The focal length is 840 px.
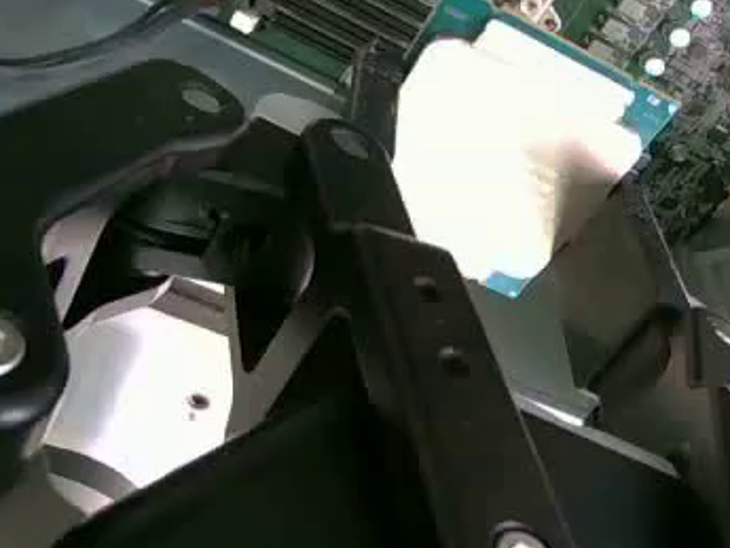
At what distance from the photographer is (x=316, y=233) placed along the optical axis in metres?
0.099

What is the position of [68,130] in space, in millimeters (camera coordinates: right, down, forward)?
(-32, -16, 91)

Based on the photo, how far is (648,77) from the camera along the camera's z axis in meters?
0.332

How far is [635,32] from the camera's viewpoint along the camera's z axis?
0.320 metres

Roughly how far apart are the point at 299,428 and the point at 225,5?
262 mm

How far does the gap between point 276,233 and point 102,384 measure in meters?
0.358

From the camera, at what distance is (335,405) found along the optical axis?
0.261 feet

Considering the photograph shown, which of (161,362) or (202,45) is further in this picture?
(161,362)

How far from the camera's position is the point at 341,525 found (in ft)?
0.227

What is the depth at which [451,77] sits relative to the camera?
155 millimetres

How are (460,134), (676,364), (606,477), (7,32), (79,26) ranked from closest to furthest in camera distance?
(606,477) < (676,364) < (460,134) < (7,32) < (79,26)

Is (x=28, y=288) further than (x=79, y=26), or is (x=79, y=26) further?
(x=79, y=26)

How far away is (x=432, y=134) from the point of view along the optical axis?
157 mm

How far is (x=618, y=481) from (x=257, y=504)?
4.0cm

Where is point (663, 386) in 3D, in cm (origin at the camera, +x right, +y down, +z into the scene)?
(4.1, 1.5, 11.3)

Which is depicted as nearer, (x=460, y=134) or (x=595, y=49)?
(x=460, y=134)

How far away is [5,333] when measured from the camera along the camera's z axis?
0.227 feet

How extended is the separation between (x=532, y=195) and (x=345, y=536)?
0.348 ft

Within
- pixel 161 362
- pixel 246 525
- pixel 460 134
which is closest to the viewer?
pixel 246 525

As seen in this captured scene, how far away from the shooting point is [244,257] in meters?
0.113

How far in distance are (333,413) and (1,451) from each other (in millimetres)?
28

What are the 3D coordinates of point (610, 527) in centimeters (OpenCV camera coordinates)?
(2.4, 2.4, 8.1)
